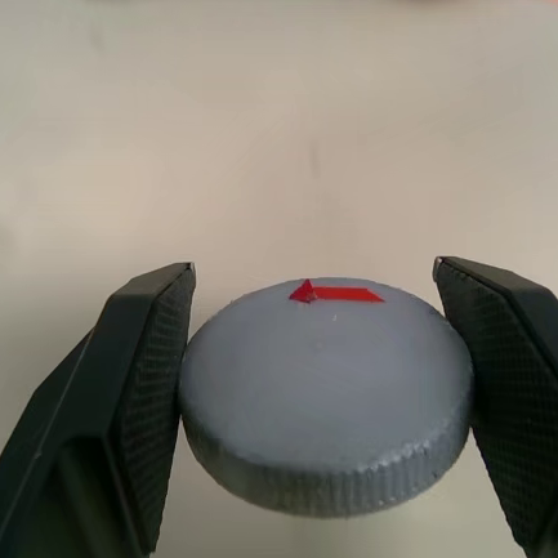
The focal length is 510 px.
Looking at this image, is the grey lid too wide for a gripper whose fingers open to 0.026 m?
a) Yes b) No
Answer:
a
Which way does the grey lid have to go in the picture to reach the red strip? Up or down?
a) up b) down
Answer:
a
